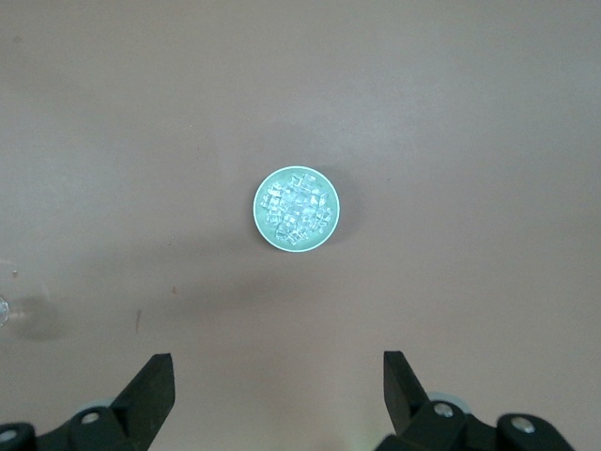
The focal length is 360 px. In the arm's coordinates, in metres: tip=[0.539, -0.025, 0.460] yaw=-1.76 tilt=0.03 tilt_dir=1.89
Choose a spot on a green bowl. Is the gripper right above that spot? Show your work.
Green bowl: at (314, 235)
Going straight down, the gripper lands at: (299, 229)
Gap right in the image: about 0.023 m
Gap up in the image: about -0.010 m
Image right, in the arm's axes = (cos(yaw), sin(yaw)) = (cos(-1.76), sin(-1.76)) = (-0.188, -0.982)
Image up, in the arm's axes = (-sin(yaw), cos(yaw)) = (0.982, -0.188)
Move = gap right * image right + gap up * image up = 0.023 * (-0.188, -0.982) + (-0.010) * (0.982, -0.188) = (-0.014, -0.021) m
New position = tip + move = (0.539, -0.025) + (-0.014, -0.021) = (0.525, -0.046) m
Length of the move = sqrt((-0.014)^2 + (-0.021)^2) = 0.025 m
Lined up (within 0.02 m)? 0.025 >= 0.02, so no
